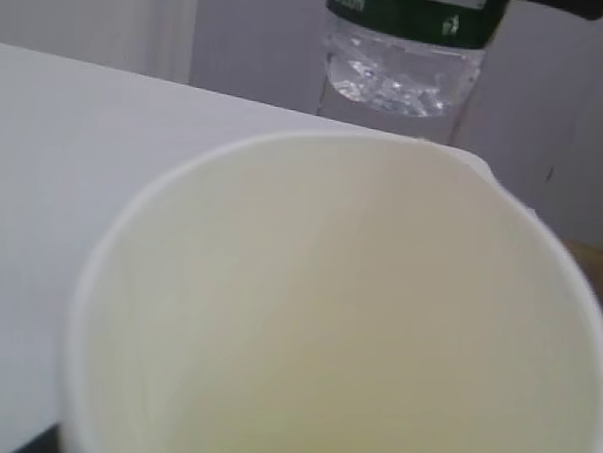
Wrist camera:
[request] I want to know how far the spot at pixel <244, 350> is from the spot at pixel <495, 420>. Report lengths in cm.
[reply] approximately 5.0 cm
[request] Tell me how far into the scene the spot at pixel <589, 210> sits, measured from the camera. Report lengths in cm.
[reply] approximately 182.8 cm
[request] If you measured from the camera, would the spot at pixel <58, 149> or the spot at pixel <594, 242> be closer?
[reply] the spot at pixel <58, 149>
